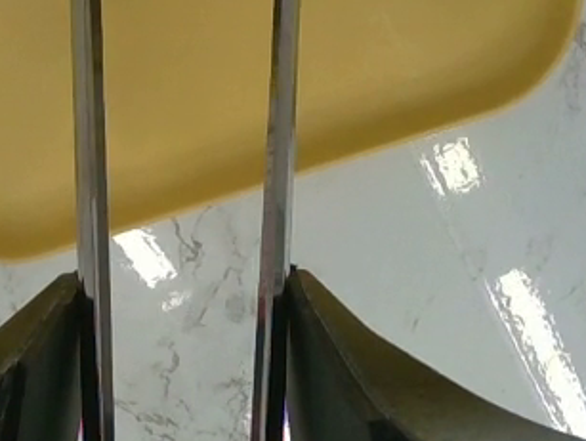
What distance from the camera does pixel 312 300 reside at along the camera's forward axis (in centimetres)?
12.7

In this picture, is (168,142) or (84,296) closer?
(84,296)

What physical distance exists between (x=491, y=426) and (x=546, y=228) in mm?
222

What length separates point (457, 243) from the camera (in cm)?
28.4

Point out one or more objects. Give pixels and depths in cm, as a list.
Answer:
- tong blades (88, 115): 23.0 cm

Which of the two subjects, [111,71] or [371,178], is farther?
[371,178]

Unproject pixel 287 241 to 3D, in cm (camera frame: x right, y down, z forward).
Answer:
(-0.3, 0.7, 26.5)

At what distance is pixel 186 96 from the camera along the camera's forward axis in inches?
9.30

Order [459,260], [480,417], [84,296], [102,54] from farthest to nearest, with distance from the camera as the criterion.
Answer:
[459,260] > [102,54] > [84,296] > [480,417]

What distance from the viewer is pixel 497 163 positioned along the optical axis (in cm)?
27.3

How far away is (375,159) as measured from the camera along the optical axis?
263 millimetres

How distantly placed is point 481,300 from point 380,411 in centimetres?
22.2

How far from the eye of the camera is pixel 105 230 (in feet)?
0.805

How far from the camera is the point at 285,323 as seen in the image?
0.144 m

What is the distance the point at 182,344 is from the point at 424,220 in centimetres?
9.9

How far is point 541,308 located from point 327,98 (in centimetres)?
12.5

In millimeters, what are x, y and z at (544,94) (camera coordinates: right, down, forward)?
(84, -43, 265)

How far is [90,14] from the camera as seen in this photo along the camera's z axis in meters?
0.219
